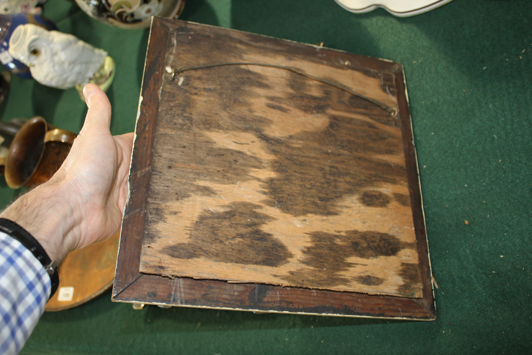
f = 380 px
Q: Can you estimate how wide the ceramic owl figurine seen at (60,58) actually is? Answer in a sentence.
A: From the image, the width of the ceramic owl figurine seen at (60,58) is estimated at 88 millimeters.
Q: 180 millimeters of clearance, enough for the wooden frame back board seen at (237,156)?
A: no
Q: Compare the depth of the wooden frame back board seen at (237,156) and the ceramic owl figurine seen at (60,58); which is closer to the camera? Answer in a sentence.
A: Out of the wooden frame back board seen at (237,156) and the ceramic owl figurine seen at (60,58), closest to the camera is the wooden frame back board.
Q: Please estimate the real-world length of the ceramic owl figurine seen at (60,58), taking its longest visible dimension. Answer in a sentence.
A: In real life, the ceramic owl figurine seen at (60,58) is about 179 millimeters long.
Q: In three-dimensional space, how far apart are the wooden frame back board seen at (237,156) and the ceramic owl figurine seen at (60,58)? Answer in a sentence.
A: The wooden frame back board seen at (237,156) and the ceramic owl figurine seen at (60,58) are 413 millimeters apart.
